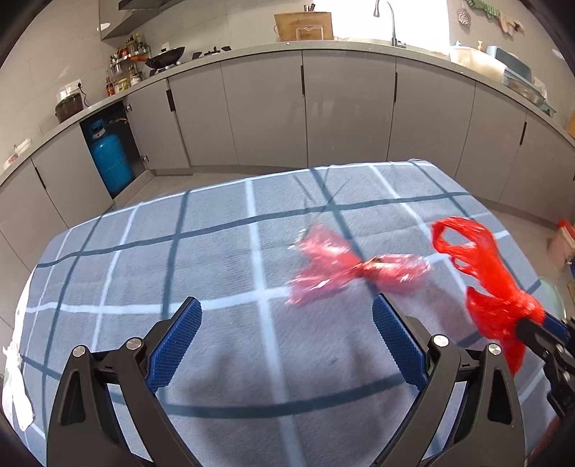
From the viewpoint of this photo, the surface at column 398, row 183 is 31.9 centimetres away.
From the lens, the surface at column 188, row 223 is about 28.7 centimetres away.
The surface at column 176, row 181 appears at a camera distance of 145.1 centimetres.
